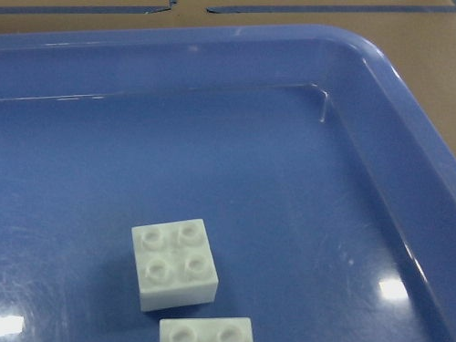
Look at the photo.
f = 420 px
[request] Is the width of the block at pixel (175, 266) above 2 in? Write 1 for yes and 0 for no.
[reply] 0
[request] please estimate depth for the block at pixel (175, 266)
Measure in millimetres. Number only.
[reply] 173
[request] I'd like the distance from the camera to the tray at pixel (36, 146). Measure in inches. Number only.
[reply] 9.3
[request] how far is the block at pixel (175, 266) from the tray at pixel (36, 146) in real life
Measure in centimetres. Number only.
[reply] 11.7
